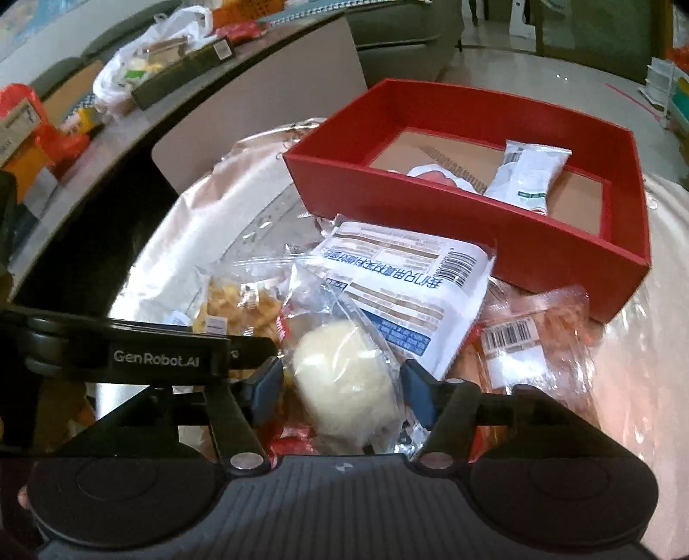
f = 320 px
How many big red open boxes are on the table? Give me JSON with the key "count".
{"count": 1}
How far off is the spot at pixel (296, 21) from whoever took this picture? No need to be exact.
549 mm
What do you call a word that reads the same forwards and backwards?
A palindrome
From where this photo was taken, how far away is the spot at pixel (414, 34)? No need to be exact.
630 mm
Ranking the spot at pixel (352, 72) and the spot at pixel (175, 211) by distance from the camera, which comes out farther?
The spot at pixel (352, 72)
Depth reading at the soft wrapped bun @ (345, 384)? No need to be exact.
125 mm
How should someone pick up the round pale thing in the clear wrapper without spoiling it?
Grip gently, without squashing it
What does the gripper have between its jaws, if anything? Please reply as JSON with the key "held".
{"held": "round whitish item in a clear plastic wrapper"}
